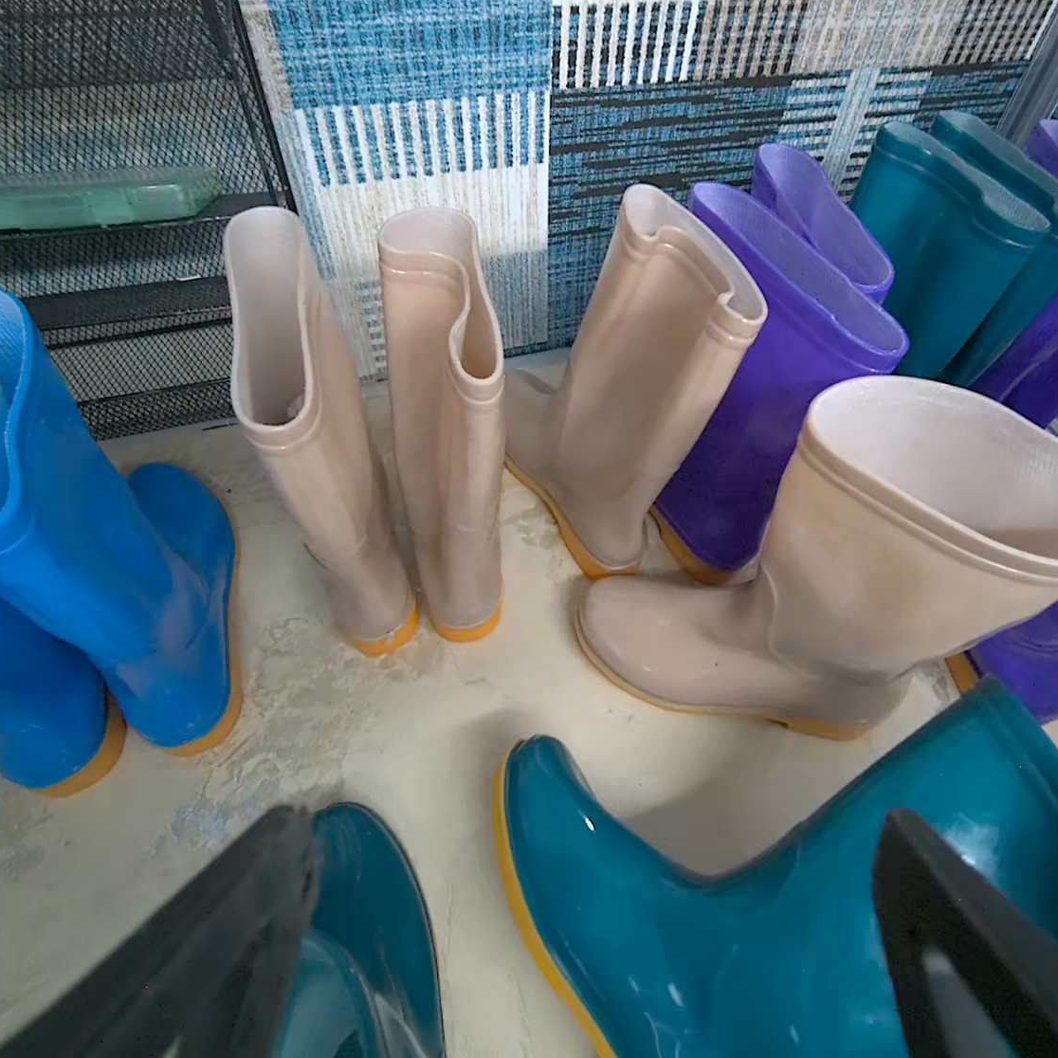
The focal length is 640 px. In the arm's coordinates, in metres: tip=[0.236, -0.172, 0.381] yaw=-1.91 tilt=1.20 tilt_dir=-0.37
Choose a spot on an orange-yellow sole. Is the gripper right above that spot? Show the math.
Orange-yellow sole: at (516, 897)
Spot straight below the gripper: (545, 1023)
Gap right in the image ≈ -0.021 m
Gap up in the image ≈ 0.051 m
Image right, in the arm's axes = (cos(yaw), sin(yaw)) = (cos(-1.91), sin(-1.91)) = (-0.333, -0.943)
Image up, in the arm's axes = (-sin(yaw), cos(yaw)) = (0.943, -0.333)
Move = gap right × image right + gap up × image up = -0.021 × (-0.333, -0.943) + 0.051 × (0.943, -0.333) = (0.055, 0.003) m
Target = tip + move = (0.236, -0.172) + (0.055, 0.003) = (0.291, -0.169) m
Distance to move = √(0.055² + 0.003²) = 0.055 m
Lined up (within 0.02 m)? 0.055 ≥ 0.02, so no
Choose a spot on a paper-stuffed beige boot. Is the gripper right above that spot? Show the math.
Paper-stuffed beige boot: at (598, 435)
Spot straight below the gripper: (545, 1023)
Gap right in the image ≈ 0.022 m
Gap up in the image ≈ 0.327 m
Image right, in the arm's axes = (cos(yaw), sin(yaw)) = (cos(-1.91), sin(-1.91)) = (-0.333, -0.943)
Image up, in the arm's axes = (-sin(yaw), cos(yaw)) = (0.943, -0.333)
Move = gap right × image right + gap up × image up = 0.022 × (-0.333, -0.943) + 0.327 × (0.943, -0.333) = (0.301, -0.130) m
Target = tip + move = (0.236, -0.172) + (0.301, -0.130) = (0.537, -0.302) m
Distance to move = √(0.301² + (-0.130)²) = 0.328 m
Lined up (within 0.02 m)? 0.328 ≥ 0.02, so no
